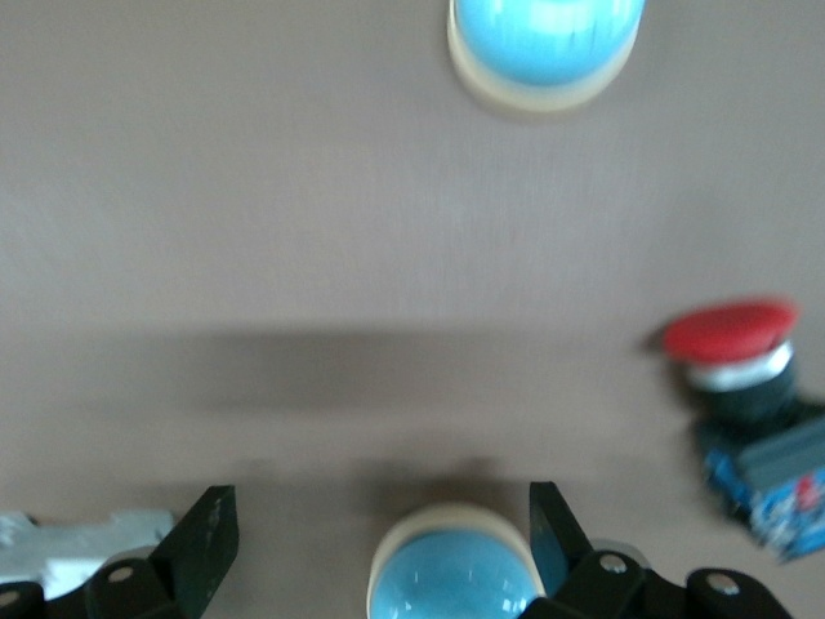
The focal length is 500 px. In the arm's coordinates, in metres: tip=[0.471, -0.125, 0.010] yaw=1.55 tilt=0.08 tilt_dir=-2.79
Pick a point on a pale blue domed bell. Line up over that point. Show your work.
Pale blue domed bell: at (539, 57)
Going straight down, the gripper lands at: (387, 469)
Gap right in the picture ≈ 0.050 m
Gap up in the picture ≈ 0.136 m
Picture right, in the arm's axes = (cos(yaw), sin(yaw)) = (cos(1.55), sin(1.55)) = (0.021, 1.000)
Picture up, in the arm's axes = (-sin(yaw), cos(yaw)) = (-1.000, 0.021)
Move = gap right × picture right + gap up × picture up = 0.050 × (0.021, 1.000) + 0.136 × (-1.000, 0.021) = (-0.135, 0.053) m
New position = tip + move = (0.471, -0.125) + (-0.135, 0.053) = (0.336, -0.072) m
Distance to move = √((-0.135)² + 0.053²) = 0.145 m
Lined up to begin with (within 0.02 m)? 0.145 ≥ 0.02, so no
